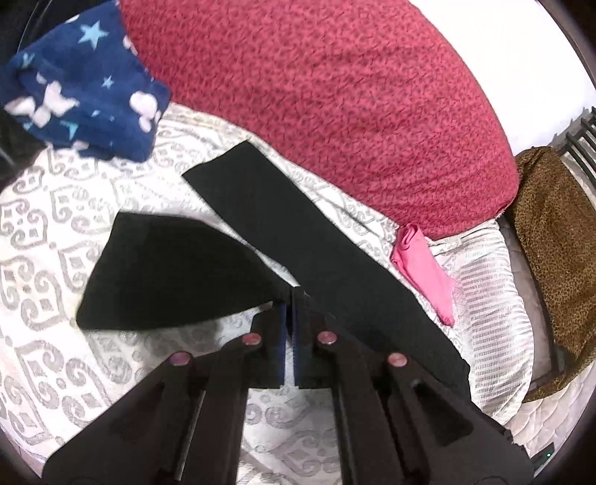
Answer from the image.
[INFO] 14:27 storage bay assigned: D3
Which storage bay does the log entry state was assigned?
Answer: Bay D3
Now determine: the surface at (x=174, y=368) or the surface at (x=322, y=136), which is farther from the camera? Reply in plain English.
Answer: In this photo, of the surface at (x=174, y=368) and the surface at (x=322, y=136), the more distant one is the surface at (x=322, y=136).
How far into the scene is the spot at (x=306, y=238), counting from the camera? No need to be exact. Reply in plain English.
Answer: The spot at (x=306, y=238) appears at a camera distance of 37 cm.
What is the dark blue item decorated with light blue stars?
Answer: A piece of fabric
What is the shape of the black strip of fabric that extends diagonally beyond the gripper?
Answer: Long and roughly rectangular
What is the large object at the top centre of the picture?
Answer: It is a red patterned pillow or cushion.
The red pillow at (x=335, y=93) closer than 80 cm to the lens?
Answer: yes
